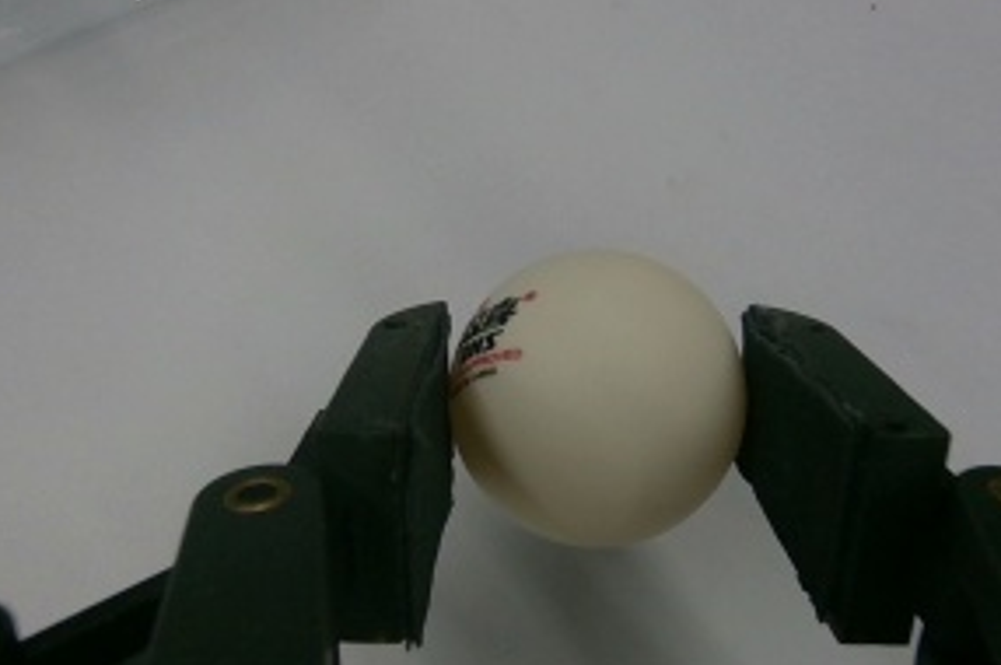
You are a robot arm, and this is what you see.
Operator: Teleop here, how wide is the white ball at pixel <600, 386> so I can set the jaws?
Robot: 3.2 centimetres.
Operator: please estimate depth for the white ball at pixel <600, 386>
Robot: 7.4 centimetres.
